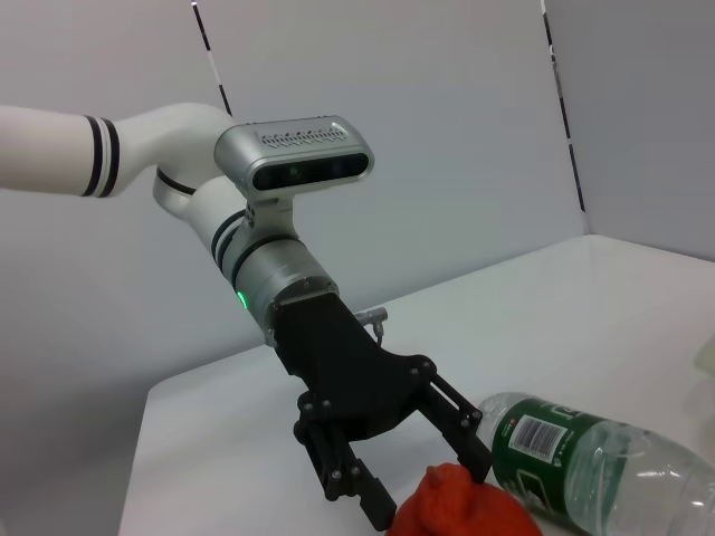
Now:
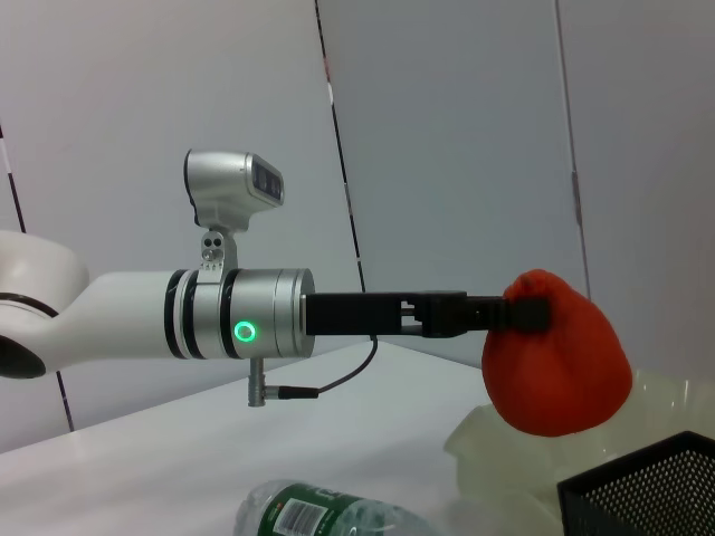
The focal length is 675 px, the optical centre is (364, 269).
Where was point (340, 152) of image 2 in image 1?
[545, 25]
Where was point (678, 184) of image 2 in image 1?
out of view
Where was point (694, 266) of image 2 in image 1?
out of view
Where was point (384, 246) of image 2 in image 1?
[601, 128]
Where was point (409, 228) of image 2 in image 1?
[632, 106]
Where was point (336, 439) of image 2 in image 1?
[558, 343]
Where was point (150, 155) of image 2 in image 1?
[346, 56]
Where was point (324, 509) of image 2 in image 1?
[563, 429]
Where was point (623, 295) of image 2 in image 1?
out of view
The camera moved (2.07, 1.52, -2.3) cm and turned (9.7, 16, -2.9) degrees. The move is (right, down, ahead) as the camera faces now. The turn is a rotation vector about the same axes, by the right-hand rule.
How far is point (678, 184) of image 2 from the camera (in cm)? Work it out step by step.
Same point in image 1: out of view, so can't triangulate
Estimated depth: about 50.8 cm
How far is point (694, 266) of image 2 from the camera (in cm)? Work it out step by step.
Same point in image 1: out of view, so can't triangulate
Estimated depth: about 51.2 cm
